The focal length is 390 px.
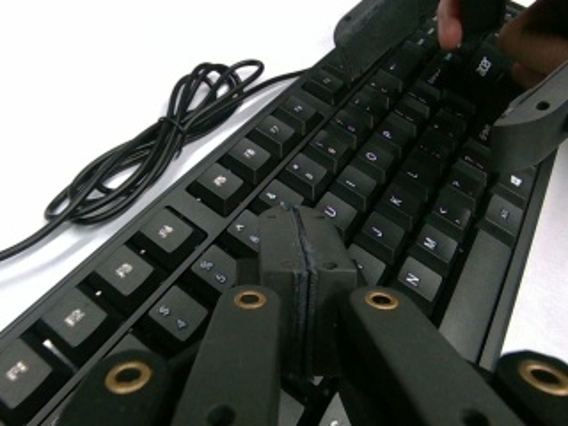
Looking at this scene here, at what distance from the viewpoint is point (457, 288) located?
142 millimetres

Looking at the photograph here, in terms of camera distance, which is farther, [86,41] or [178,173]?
[86,41]

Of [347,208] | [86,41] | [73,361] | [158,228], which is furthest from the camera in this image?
[86,41]

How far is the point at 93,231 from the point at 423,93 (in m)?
0.17

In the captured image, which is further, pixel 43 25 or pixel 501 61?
pixel 501 61

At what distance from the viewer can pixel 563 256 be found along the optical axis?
0.606 ft

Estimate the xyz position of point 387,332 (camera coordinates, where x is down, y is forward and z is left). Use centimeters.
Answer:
(1.9, 6.2, -1.6)

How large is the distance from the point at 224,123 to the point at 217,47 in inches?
2.67

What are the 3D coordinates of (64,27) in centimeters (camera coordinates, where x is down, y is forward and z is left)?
(-11.1, 21.9, 13.1)

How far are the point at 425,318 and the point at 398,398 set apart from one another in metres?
0.02

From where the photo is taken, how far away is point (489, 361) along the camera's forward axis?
134 millimetres

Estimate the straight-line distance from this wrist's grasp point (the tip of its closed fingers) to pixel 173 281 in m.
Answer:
0.04

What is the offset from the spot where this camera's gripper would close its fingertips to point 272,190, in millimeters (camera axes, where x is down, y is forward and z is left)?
(-16, 34, 6)

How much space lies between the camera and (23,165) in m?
0.16

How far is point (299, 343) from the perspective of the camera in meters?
0.08

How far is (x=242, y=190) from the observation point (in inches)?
5.77

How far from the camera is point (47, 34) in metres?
0.21

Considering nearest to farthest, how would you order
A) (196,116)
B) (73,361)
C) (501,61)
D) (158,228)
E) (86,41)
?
(73,361) → (158,228) → (196,116) → (86,41) → (501,61)

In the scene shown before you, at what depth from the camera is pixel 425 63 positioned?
228mm

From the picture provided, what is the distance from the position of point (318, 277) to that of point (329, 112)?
0.12m

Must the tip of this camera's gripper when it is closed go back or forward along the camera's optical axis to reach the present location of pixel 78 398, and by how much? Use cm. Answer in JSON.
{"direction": "back", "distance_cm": 6.6}

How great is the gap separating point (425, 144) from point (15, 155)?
0.18 m

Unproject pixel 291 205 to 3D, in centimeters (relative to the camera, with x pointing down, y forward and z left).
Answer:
(-0.3, 14.6, -0.3)

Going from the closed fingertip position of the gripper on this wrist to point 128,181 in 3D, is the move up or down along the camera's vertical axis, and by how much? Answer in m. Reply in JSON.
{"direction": "up", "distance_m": 0.020}

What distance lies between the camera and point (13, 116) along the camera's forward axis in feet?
0.57

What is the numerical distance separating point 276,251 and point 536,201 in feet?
0.50

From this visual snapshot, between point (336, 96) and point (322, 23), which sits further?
point (322, 23)
